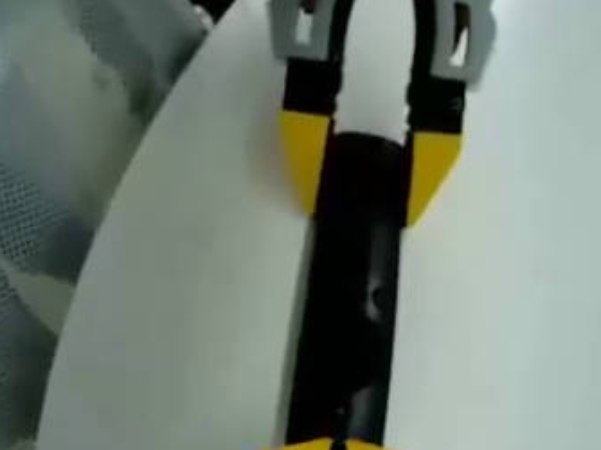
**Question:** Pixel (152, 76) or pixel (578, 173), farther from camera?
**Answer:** pixel (152, 76)

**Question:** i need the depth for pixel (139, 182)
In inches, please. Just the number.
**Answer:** 7

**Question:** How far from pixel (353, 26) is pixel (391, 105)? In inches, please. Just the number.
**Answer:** 3

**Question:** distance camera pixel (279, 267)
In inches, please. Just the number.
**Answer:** 7

